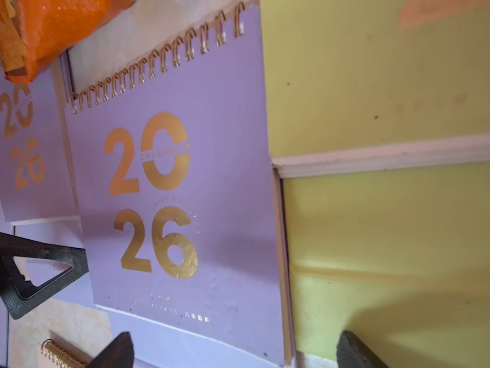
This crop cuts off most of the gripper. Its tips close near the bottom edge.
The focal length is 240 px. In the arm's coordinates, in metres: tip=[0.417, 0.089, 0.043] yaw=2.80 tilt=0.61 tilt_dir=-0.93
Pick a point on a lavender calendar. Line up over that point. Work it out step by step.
Lavender calendar: at (172, 164)
Going straight down, the gripper lands at: (253, 324)
Error right in the image ≈ -0.045 m
Error up in the image ≈ 0.068 m
Image right, in the arm's axes = (cos(yaw), sin(yaw)) = (cos(2.80), sin(2.80)) = (-0.942, 0.335)
Image up, in the arm's axes = (-sin(yaw), cos(yaw)) = (-0.335, -0.942)
Move = error right · image right + error up · image up = -0.045 · (-0.942, 0.335) + 0.068 · (-0.335, -0.942) = (0.020, -0.079) m
Goal = tip + move = (0.417, 0.089) + (0.020, -0.079) = (0.437, 0.010) m
Distance to move = √(0.020² + (-0.079)²) = 0.081 m
Lined up before moving (within 0.02 m)? 0.081 ≥ 0.02, so no
